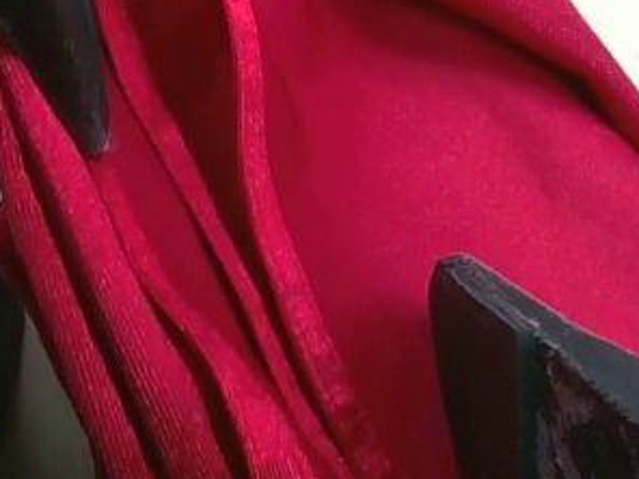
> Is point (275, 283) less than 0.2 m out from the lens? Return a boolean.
True
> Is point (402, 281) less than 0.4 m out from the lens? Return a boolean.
True
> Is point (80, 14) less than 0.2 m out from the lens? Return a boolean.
True
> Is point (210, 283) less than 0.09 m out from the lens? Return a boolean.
False
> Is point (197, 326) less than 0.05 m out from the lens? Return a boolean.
False
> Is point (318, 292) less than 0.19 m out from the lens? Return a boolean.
True
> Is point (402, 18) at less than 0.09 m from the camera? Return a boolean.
False
